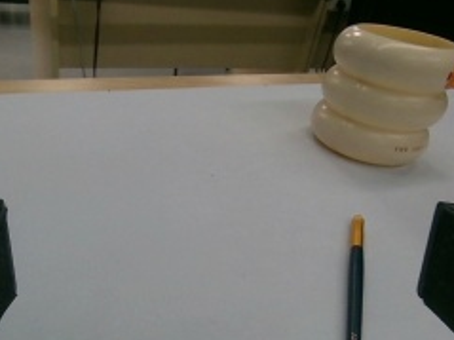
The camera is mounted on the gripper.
the cup vs the pen, which is further away
Answer:
Of the two, the cup and the pen, the farther is the cup.
Confirm or deny: the cup is wider than 0.2m.
Answer:
No.
